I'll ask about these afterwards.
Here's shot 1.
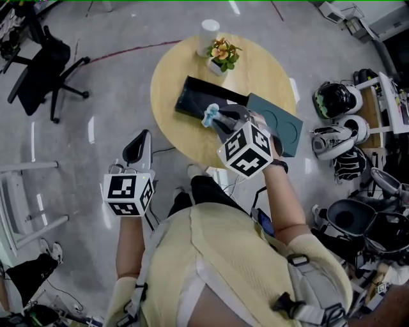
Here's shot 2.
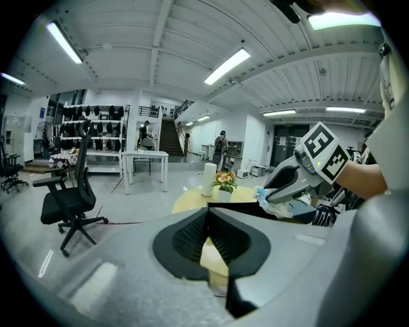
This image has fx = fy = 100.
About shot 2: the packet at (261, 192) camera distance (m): 0.21
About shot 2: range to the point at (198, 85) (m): 2.56
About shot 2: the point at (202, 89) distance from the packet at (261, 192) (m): 3.60
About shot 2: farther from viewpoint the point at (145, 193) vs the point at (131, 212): point at (145, 193)
